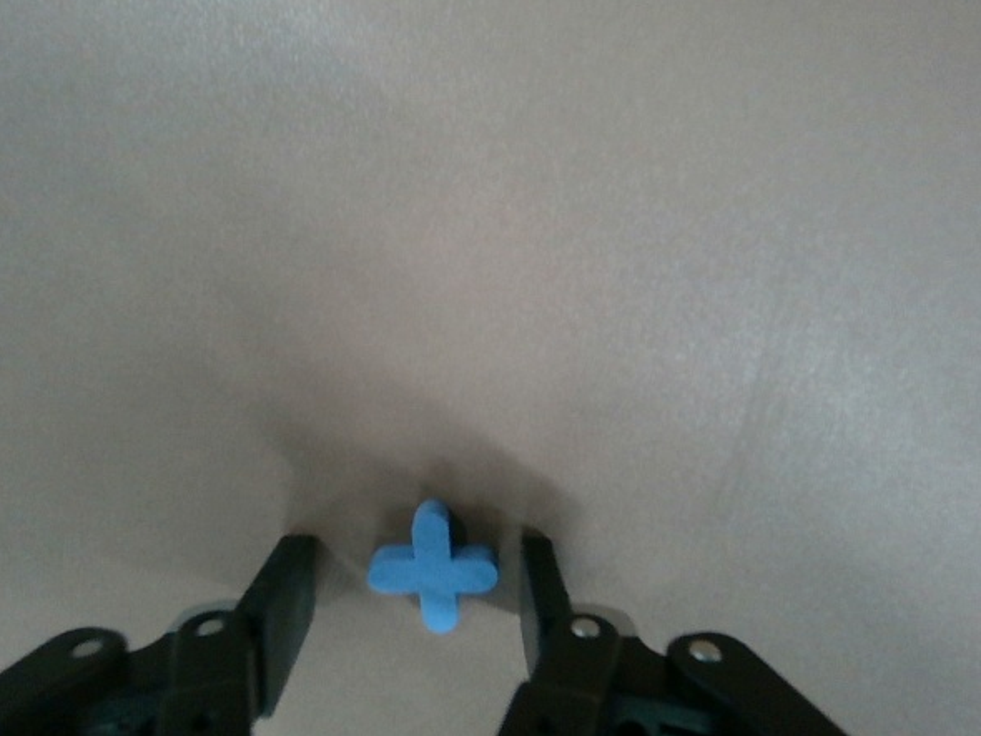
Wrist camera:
> State the up/down offset of the blue cross-shaped letter at (434, 569) from the gripper's pointing line in the tool frame. Use mm.
up: 14
> For the blue cross-shaped letter at (434, 569), what's the left/right correction for the gripper, in mm?
right: 6
